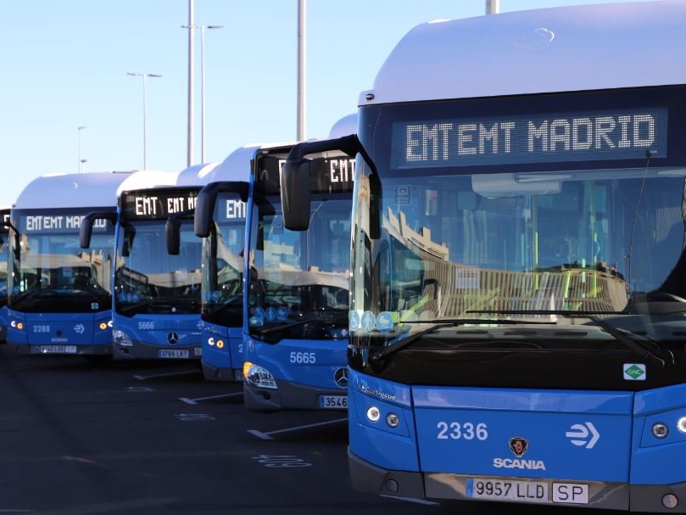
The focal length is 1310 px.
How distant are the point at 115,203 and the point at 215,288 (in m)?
5.95

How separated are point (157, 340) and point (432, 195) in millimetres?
13302

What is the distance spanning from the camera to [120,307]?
2091 centimetres

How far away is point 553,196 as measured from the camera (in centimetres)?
740

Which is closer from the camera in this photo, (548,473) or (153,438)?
(548,473)

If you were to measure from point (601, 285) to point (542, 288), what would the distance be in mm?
325

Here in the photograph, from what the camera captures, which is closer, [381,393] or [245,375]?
[381,393]

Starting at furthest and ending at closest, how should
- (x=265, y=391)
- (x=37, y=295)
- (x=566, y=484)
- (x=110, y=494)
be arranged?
1. (x=37, y=295)
2. (x=265, y=391)
3. (x=110, y=494)
4. (x=566, y=484)

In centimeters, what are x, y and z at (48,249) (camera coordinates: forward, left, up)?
(2309, 520, 15)

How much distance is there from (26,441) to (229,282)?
5.08m

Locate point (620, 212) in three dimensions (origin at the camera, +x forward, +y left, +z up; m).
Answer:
(7.24, -1.53, 0.25)

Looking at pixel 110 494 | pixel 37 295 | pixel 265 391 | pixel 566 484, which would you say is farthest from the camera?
pixel 37 295

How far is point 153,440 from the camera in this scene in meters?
13.1

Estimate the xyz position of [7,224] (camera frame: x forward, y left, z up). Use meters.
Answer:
(23.62, 6.07, 0.60)

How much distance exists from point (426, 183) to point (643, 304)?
1453 mm

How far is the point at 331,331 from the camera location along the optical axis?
41.5 ft

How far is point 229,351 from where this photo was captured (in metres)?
16.9

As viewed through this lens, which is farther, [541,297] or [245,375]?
[245,375]

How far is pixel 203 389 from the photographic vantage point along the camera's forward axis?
63.9 ft

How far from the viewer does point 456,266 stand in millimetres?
7447

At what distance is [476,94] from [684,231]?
4.81 feet

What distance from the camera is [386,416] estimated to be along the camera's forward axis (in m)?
7.69

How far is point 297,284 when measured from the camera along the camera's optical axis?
13100mm
